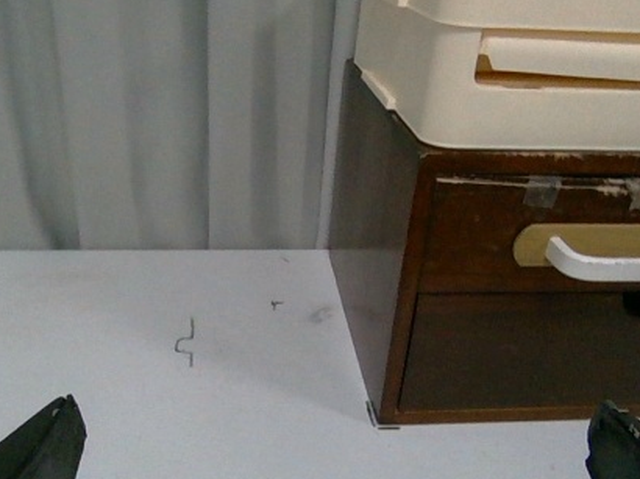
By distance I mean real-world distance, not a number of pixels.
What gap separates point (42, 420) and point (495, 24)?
12.53 inches

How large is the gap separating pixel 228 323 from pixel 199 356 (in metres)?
0.056

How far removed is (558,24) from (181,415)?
357 millimetres

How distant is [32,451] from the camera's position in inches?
3.14

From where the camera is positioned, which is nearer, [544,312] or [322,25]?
[544,312]

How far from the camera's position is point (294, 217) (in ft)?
2.241

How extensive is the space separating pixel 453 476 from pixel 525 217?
18.2 cm

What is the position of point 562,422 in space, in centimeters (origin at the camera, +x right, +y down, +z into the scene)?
(18.4, 13.9, 48.2)

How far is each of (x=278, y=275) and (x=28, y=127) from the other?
29.3cm

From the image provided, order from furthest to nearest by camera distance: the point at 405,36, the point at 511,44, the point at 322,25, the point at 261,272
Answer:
the point at 261,272, the point at 322,25, the point at 405,36, the point at 511,44

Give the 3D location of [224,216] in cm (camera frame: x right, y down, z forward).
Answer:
(-10.4, -2.5, 66.7)

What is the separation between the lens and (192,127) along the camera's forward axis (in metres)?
0.622

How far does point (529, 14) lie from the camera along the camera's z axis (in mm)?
340

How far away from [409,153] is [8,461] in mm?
332

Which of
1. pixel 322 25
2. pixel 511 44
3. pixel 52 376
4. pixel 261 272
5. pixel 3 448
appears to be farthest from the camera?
pixel 261 272

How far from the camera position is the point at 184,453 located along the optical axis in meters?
0.427

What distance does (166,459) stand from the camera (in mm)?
422

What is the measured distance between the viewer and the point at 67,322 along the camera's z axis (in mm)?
562

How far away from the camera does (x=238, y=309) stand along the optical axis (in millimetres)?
599

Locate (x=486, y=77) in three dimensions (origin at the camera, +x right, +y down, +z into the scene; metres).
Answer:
(0.092, -0.090, 0.361)

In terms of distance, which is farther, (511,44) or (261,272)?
(261,272)

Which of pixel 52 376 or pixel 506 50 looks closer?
pixel 506 50

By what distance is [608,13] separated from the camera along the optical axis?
346 millimetres
